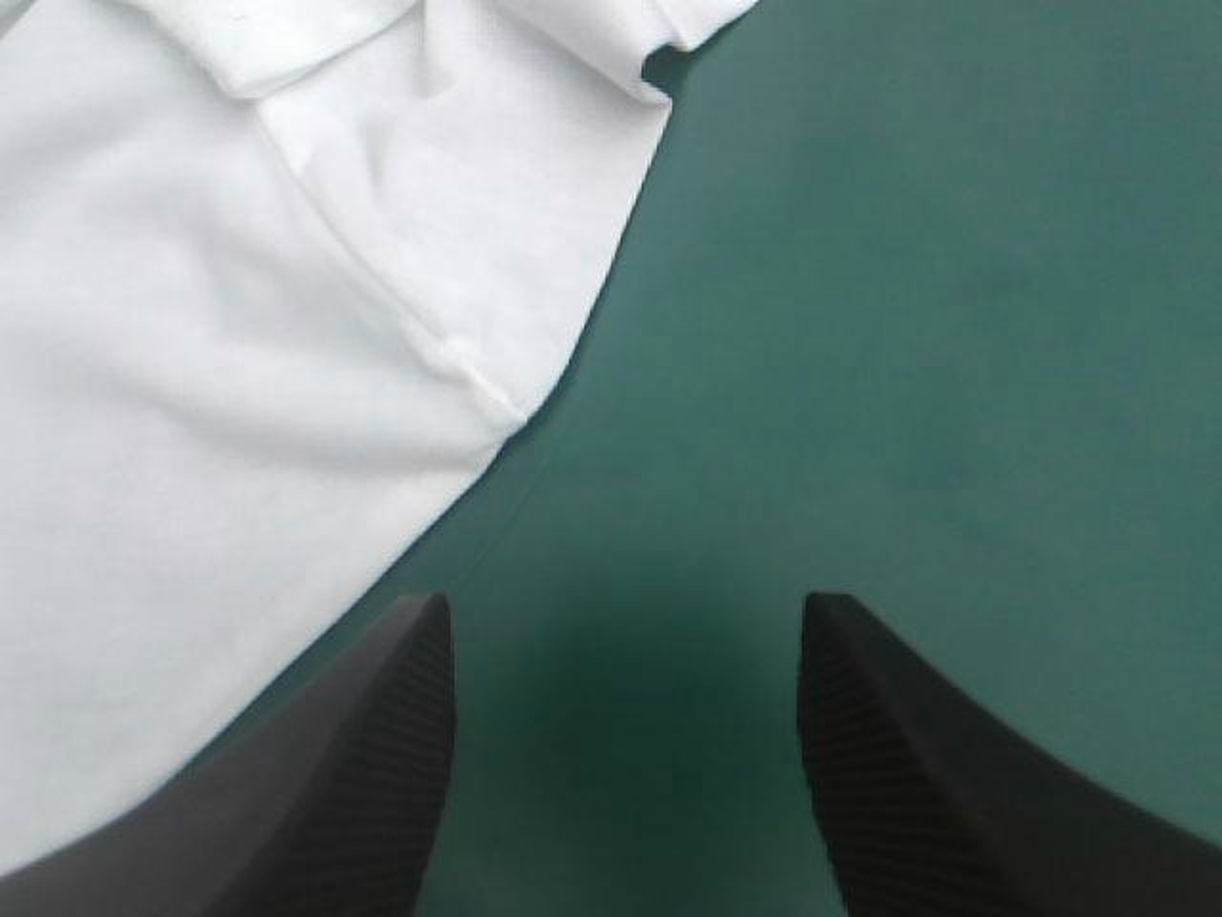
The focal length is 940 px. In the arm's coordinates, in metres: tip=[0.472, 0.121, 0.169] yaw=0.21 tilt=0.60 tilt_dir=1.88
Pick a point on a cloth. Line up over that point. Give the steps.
Cloth: pixel (312, 230)
Where the gripper would land: (638, 654)
Offset right in the image ~ -0.080 m
Offset up in the image ~ 0.097 m
Image right, in the arm's axes = (cos(yaw), sin(yaw)) = (cos(0.21), sin(0.21)) = (0.978, 0.208)
Image up, in the arm's axes = (-sin(yaw), cos(yaw)) = (-0.208, 0.978)
Move = offset right * image right + offset up * image up = -0.080 * (0.978, 0.208) + 0.097 * (-0.208, 0.978) = (-0.098, 0.078) m
New position = tip + move = (0.472, 0.121) + (-0.098, 0.078) = (0.374, 0.199) m
Distance to move = sqrt((-0.098)**2 + 0.078**2) = 0.125 m
Lined up to begin with (within 0.02 m)? 0.125 >= 0.02, so no
